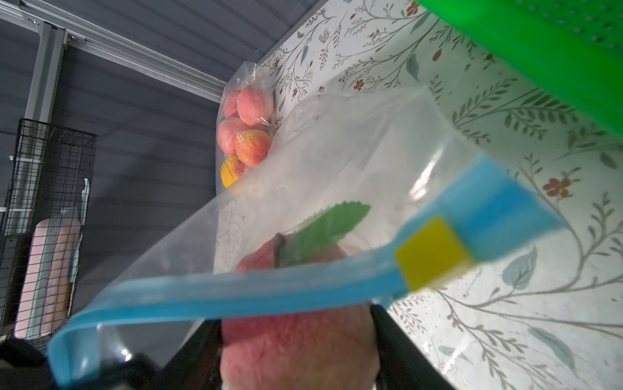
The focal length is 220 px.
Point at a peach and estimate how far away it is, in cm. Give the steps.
Position in the image: (254, 141)
Opposite edges: (243, 162), (259, 130)
Size in pixels = sqrt((259 - 243)^2 + (162 - 130)^2) = 36 px
Real size: about 6.2 cm
Depth = focal length * real size / size in pixels = 220 * 6.2 / 36 = 37.9 cm
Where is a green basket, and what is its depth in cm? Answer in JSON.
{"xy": [559, 39], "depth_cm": 9.3}
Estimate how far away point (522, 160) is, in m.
0.164
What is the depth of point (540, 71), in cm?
9.6
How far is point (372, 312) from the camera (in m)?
0.088
